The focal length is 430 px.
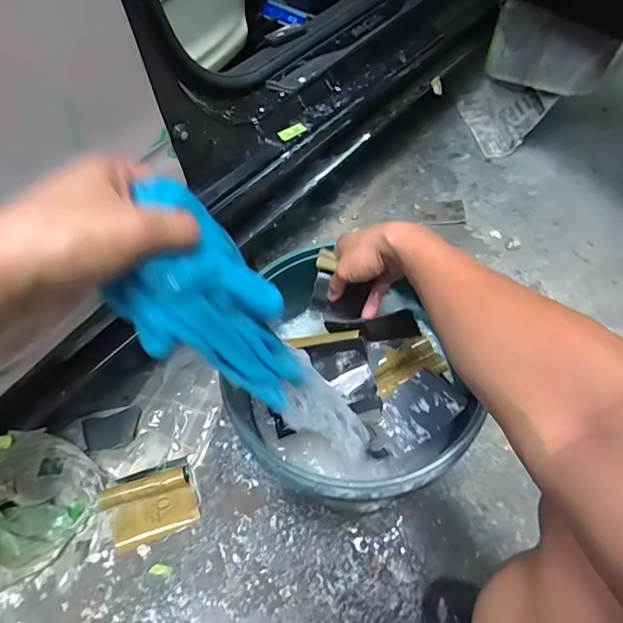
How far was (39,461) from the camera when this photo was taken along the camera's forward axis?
0.692 m

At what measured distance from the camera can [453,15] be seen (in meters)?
0.981

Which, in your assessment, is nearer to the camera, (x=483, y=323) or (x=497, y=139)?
(x=483, y=323)

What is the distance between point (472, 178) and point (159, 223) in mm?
949

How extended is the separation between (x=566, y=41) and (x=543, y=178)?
282mm

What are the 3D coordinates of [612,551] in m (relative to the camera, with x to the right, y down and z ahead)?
(0.146, 0.116, 0.208)

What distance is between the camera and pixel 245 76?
2.335 feet

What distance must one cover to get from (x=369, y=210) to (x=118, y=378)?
0.666m

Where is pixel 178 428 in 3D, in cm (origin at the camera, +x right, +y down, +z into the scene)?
(-23.8, 21.0, 77.0)

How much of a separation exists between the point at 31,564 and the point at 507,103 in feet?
4.517

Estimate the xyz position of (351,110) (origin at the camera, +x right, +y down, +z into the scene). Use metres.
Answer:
(0.076, -0.388, 0.828)

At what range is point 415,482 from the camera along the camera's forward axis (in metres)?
0.419

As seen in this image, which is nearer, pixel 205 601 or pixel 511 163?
pixel 205 601

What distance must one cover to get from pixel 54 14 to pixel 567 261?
3.084 ft

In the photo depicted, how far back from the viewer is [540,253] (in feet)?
3.000

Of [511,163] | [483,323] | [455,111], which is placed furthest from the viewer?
[455,111]

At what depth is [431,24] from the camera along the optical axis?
973 mm

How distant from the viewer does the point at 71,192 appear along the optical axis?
0.231 meters

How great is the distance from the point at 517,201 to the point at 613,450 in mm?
859

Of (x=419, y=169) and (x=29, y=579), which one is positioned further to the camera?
(x=419, y=169)

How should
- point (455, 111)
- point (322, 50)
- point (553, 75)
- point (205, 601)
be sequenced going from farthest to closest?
1. point (455, 111)
2. point (553, 75)
3. point (322, 50)
4. point (205, 601)

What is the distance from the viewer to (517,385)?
0.279m

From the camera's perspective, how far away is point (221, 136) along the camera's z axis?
67.5 centimetres
